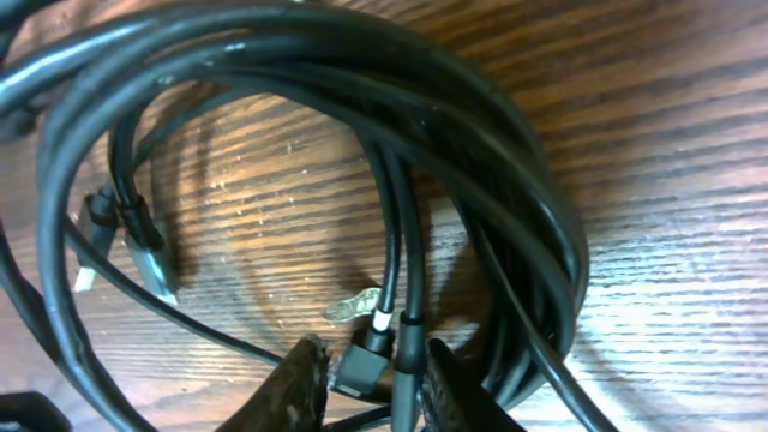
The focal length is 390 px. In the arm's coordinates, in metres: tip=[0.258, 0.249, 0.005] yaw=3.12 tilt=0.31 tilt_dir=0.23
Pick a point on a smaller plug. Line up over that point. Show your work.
Smaller plug: at (97, 217)
Where the gripper would land: (392, 324)
Gap right in the picture ≈ -0.093 m
Gap up in the picture ≈ 0.017 m
Picture right, in the arm's axes = (cos(yaw), sin(yaw)) = (cos(3.12), sin(3.12)) = (-1.000, 0.022)
Picture up, in the arm's axes = (-sin(yaw), cos(yaw)) = (-0.022, -1.000)
Move = gap right × picture right + gap up × picture up = -0.093 × (-1.000, 0.022) + 0.017 × (-0.022, -1.000) = (0.093, -0.019) m
Target = tip + move = (0.258, 0.249) + (0.093, -0.019) = (0.351, 0.230) m
Length of the move = √(0.093² + (-0.019)²) = 0.095 m
Lined up before moving (within 0.02 m)? 0.095 ≥ 0.02, so no
